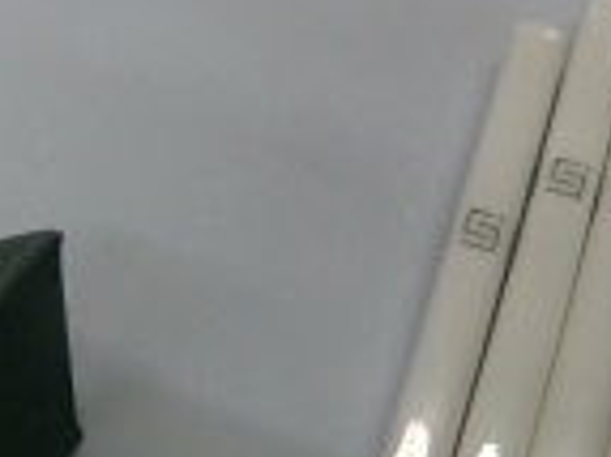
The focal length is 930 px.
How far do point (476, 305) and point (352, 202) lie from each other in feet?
0.073

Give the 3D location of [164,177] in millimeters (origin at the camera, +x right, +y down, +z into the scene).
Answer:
(-18, -6, 118)

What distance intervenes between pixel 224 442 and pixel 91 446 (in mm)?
14

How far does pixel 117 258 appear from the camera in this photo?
0.371ft

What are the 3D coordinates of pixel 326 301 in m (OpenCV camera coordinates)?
(0.003, 0.009, 0.109)

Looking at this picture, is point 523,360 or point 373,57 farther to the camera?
point 373,57

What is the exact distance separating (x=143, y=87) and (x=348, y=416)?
52mm

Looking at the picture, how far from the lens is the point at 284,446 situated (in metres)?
0.101

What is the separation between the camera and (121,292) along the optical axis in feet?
0.363

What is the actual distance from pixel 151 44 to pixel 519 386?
0.068 meters

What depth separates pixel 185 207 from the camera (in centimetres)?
11.6

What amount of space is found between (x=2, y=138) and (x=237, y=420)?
0.049 metres

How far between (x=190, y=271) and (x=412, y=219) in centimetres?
2.8

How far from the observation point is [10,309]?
0.076 m

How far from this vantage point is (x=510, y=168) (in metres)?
0.109

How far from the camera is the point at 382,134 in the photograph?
120 mm

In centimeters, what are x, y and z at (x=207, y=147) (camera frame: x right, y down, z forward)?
(-1.2, -1.0, 12.0)

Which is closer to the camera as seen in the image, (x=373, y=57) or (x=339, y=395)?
(x=339, y=395)

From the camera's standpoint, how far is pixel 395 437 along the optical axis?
0.315 ft

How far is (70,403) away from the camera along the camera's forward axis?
0.318 ft
